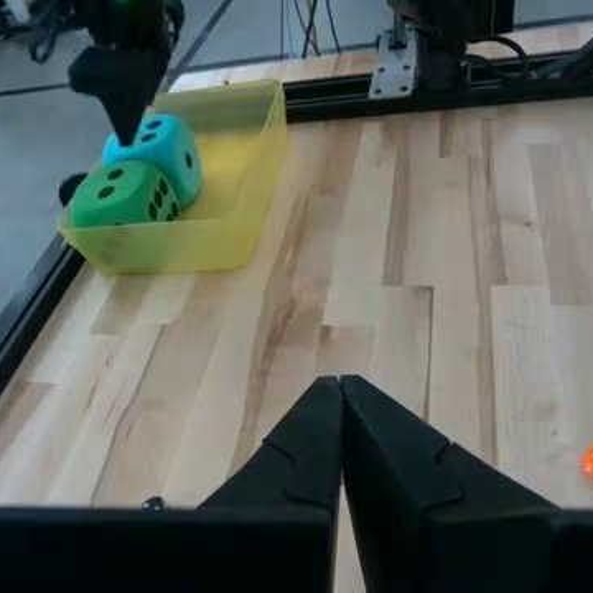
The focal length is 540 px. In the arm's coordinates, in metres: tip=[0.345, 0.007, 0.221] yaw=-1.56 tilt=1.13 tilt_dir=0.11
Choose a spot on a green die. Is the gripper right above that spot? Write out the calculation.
Green die: at (124, 195)
Spot straight below the gripper: below the picture
Offset right in the picture ≈ -0.197 m
Offset up in the picture ≈ 0.342 m
Picture right, in the arm's axes = (cos(yaw), sin(yaw)) = (cos(-1.56), sin(-1.56)) = (0.011, -1.000)
Picture up, in the arm's axes = (-sin(yaw), cos(yaw)) = (1.000, 0.011)
Move = offset right × picture right + offset up × picture up = -0.197 × (0.011, -1.000) + 0.342 × (1.000, 0.011) = (0.340, 0.201) m
Goal = tip + move = (0.345, 0.007) + (0.340, 0.201) = (0.685, 0.208) m
Length of the move = √(0.340² + 0.201²) = 0.395 m
Lined up (within 0.02 m)? 0.395 ≥ 0.02, so no
